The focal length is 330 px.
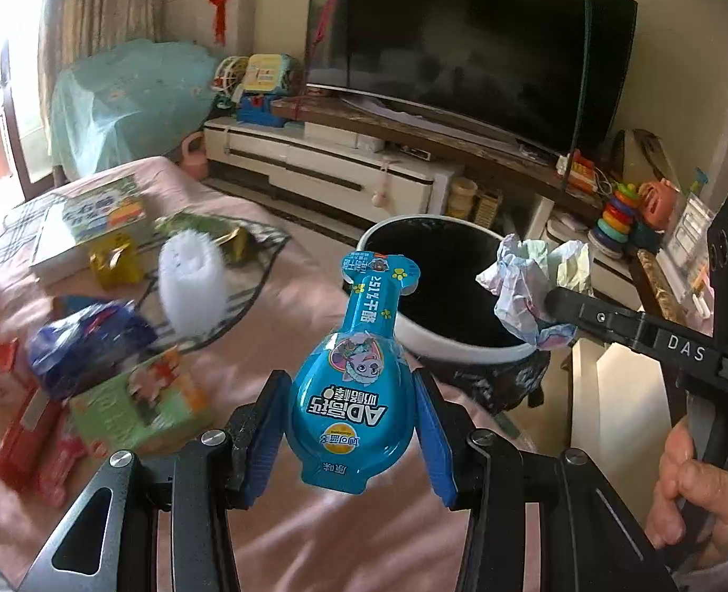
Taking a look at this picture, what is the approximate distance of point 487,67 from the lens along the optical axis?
862 mm

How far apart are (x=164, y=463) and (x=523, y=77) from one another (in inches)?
48.68

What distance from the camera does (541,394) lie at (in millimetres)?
268

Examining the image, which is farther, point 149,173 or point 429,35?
point 429,35

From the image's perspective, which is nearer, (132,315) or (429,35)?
(132,315)

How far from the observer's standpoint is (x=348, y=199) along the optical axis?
1.195m

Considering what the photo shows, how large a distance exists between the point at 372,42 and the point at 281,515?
1.387m

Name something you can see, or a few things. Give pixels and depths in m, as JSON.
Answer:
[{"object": "pink-covered desk", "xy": [342, 555], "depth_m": 0.138}, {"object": "blue packet", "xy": [355, 394], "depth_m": 0.104}]

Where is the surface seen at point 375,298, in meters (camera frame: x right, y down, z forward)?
(0.005, 0.001, 0.136)

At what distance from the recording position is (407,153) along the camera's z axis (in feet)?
3.722

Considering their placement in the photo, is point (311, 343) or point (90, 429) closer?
point (90, 429)

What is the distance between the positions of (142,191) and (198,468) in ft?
1.590

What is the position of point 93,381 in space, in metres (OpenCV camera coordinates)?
(-0.180, 0.058, 0.157)

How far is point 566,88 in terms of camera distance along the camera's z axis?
75.8cm

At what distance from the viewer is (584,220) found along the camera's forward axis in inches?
35.61

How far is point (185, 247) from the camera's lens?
227 millimetres

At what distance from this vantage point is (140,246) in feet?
0.991

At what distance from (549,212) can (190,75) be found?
1.698 metres
